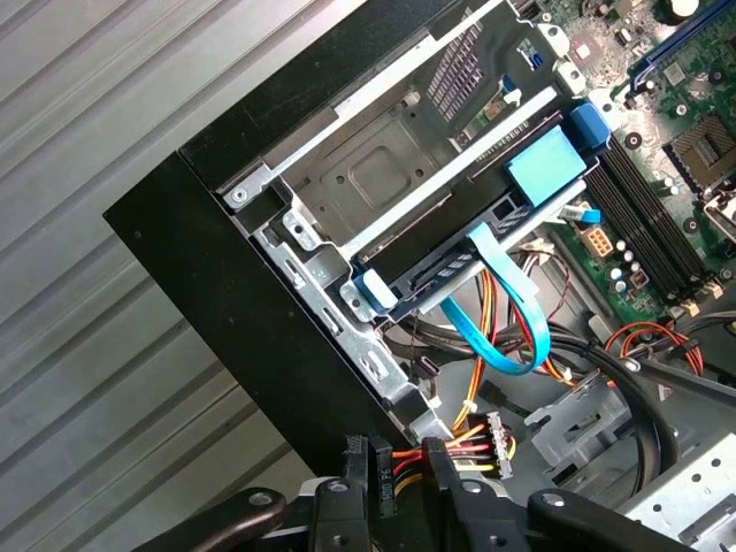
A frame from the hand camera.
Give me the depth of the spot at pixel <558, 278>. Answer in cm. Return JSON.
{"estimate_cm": 33.4}
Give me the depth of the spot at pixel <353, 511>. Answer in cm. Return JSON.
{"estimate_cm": 9.8}
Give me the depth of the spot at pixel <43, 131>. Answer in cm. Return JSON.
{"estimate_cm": 32.3}
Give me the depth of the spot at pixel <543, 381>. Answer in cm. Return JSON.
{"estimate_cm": 33.8}
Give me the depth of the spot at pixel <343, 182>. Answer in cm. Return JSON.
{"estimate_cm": 32.7}
